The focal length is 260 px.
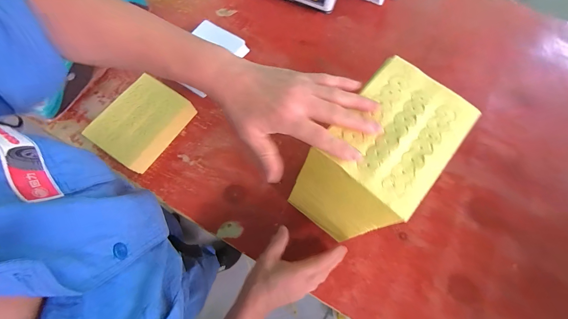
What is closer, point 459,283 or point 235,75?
point 235,75

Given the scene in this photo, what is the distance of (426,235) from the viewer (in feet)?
1.536

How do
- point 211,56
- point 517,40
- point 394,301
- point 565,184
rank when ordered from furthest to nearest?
point 517,40
point 565,184
point 394,301
point 211,56

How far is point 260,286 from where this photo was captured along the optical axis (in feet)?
1.173

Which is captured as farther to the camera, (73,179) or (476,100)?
(476,100)

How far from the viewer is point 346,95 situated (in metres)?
0.276

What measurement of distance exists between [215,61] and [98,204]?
177 millimetres

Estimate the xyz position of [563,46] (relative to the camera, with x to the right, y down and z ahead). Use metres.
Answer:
(0.697, -0.281, 0.640)

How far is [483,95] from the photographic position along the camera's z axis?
57.7 cm

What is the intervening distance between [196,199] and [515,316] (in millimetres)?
584

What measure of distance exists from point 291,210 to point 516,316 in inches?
16.35

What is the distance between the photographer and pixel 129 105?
0.476 metres

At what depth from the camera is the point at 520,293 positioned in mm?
440

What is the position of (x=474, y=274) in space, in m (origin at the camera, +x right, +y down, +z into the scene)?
(0.333, 0.201, 0.447)

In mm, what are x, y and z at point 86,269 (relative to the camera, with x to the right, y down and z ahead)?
(-159, 89, 206)

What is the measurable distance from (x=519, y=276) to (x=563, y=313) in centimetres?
7.9

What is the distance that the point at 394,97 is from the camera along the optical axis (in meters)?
0.294

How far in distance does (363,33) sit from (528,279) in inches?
23.27

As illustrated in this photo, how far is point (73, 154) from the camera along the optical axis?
0.240 m

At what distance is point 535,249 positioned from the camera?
461 mm

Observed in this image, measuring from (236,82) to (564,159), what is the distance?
0.691 m

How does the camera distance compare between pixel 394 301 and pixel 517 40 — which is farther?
pixel 517 40

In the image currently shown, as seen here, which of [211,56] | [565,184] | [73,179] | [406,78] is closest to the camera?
[73,179]
